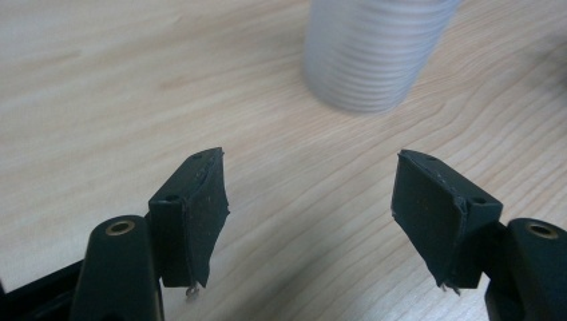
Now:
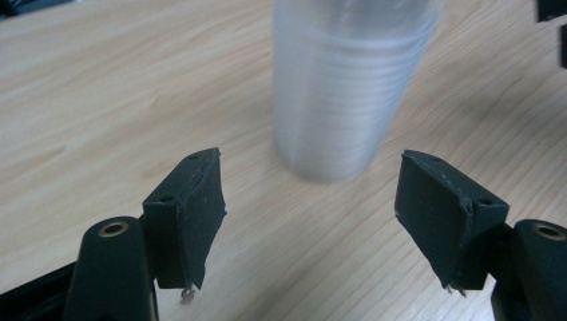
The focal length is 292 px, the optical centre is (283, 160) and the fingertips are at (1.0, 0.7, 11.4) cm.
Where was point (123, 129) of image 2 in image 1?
[144, 41]
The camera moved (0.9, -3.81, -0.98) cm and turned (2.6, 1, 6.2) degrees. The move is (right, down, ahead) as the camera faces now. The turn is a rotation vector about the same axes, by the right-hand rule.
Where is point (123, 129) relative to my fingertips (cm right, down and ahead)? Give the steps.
In image 1: (144, 41)
Lens distortion: small
Without the rotation = (144, 41) rotated by (-2.6, -1, -6.2) degrees = (129, 71)
Disparity in y = 71 - 129 = -58 px
Pixels from centre = 71 - 160 = -89 px
Depth = (focal length · move down - pixels from centre · move ahead) / disparity = (292 · (-3.81) - (-89) · (-0.98)) / (-58) = (-1112.52 - 87.22) / (-58) = -1199.74 / (-58) = 20.7 cm
Right of the camera ≈ -11.5 cm
Down from the camera ≈ -2.3 cm
From the fingertips = (right, down, depth) - fingertips = (-11.5, -2.3, 20.7) - (1.0, 0.7, 11.4) = (-12.5, -3.0, 9.3) cm
Would the fingertips close on that exact spot? no
